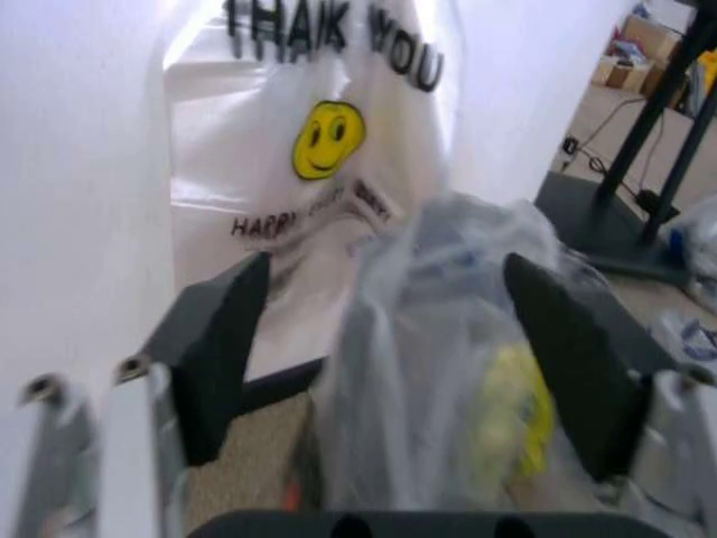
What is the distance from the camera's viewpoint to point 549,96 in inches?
22.60

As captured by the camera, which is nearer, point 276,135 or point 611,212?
point 276,135

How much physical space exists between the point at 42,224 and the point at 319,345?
1.226ft

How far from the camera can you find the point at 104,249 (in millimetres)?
341

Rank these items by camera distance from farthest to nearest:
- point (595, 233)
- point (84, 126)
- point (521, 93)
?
1. point (595, 233)
2. point (521, 93)
3. point (84, 126)

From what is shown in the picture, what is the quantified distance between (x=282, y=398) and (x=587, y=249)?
99.9 centimetres

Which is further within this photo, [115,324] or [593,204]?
[593,204]

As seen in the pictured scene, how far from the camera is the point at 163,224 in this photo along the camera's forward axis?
35.7cm

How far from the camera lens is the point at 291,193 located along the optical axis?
0.357 m

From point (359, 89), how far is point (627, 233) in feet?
4.208

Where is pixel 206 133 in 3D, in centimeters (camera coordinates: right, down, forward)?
(-12.5, -8.7, 30.2)

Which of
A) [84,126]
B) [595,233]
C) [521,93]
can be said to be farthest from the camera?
[595,233]

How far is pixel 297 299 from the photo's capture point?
460 millimetres

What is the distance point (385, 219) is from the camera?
0.432 meters

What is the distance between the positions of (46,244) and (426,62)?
360 mm

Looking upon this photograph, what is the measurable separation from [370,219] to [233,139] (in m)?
0.190

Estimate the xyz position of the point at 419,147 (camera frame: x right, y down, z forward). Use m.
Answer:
(0.064, -0.095, 0.369)

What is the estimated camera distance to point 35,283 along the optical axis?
32.6 centimetres

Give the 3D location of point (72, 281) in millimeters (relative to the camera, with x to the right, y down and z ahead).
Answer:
(-269, 7, 340)

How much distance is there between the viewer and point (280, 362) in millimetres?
561

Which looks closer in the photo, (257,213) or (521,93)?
(257,213)

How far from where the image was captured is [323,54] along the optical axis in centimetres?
33.3

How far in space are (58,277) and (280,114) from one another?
235mm
